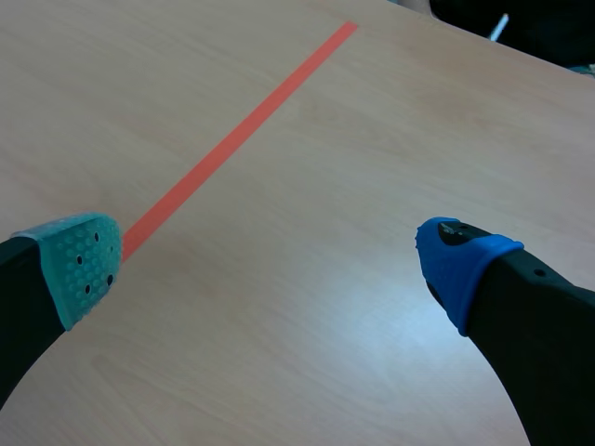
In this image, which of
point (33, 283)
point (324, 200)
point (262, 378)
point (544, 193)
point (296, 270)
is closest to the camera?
point (33, 283)

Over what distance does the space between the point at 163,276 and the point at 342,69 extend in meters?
0.34

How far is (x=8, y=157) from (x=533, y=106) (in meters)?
0.61

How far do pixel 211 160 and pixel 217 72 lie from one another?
14.0 cm

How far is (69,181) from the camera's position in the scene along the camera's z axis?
34.8cm

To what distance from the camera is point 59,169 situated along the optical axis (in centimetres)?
35.4

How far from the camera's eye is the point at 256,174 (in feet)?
1.22

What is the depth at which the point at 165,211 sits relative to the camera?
1.119ft

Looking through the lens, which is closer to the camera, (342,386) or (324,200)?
(342,386)

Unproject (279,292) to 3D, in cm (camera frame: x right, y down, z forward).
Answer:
(-2.1, 6.1, 31.2)

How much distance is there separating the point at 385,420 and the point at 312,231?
167mm

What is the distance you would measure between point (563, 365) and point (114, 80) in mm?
489

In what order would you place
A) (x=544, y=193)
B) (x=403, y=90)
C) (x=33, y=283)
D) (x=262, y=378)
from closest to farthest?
(x=33, y=283)
(x=262, y=378)
(x=544, y=193)
(x=403, y=90)

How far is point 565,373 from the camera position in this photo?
2.56 inches

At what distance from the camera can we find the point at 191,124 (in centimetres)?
39.9

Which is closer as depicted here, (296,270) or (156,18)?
(296,270)

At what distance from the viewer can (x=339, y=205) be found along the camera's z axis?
363 millimetres

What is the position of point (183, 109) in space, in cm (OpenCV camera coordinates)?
(-13.6, -12.7, 41.0)

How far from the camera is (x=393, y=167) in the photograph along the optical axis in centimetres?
39.4

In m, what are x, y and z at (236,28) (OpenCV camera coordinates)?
(-0.092, -0.265, 0.496)

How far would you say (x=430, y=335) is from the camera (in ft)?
1.00

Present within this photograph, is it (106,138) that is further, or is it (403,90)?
(403,90)

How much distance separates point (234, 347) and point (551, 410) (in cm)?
24.8
